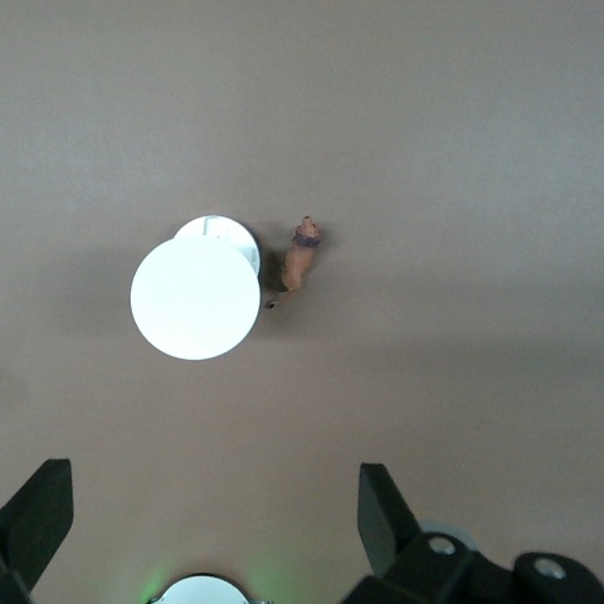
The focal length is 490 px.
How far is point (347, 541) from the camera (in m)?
0.714
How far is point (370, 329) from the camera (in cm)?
65.9
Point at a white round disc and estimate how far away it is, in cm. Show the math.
Location: (194, 288)
Edges: (131, 298), (259, 298)
Size in the image = 259 − 131 = 128 px
True size ≈ 11.5 cm
Distance from the camera = focal length × true size ÷ size in the image = 490 × 11.5 ÷ 128 = 44.0 cm
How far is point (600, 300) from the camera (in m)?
0.643
